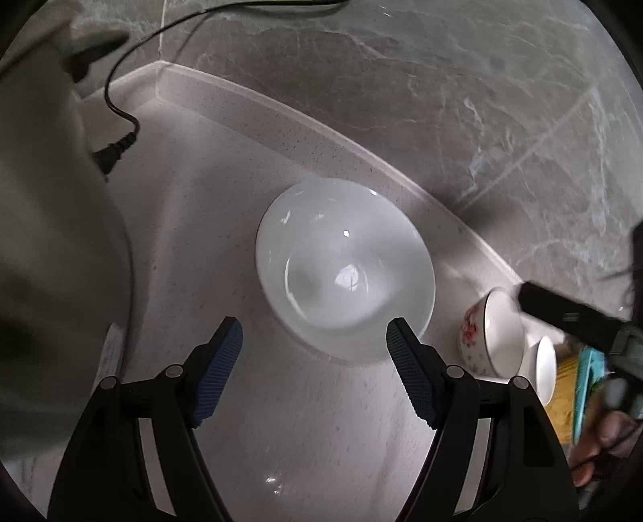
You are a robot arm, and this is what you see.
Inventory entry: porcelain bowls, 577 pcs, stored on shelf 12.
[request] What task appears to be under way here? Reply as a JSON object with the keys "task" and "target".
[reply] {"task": "reaching to grasp with a gripper", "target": "white bowl"}
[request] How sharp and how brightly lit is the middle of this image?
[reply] The middle is fairly sharp and moderately lit, with small bright reflections on the glossy surfaces.
[request] Depth reading at the wide white bowl at (346, 268)? Answer in inches.
[reply] ~9.0in.
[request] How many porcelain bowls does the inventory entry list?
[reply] 577 pcs
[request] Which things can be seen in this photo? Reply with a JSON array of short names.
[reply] ["white bowl", "white cup with red pattern", "small white cup or bowl", "black gripper jaws", "black power cord", "large pale appliance or container", "speckled pale counter", "grey marbled wall tiles", "part of a hand"]
[request] please estimate depth for the pale counter at (193, 224)
Answer in inches.
[reply] ~7.6in.
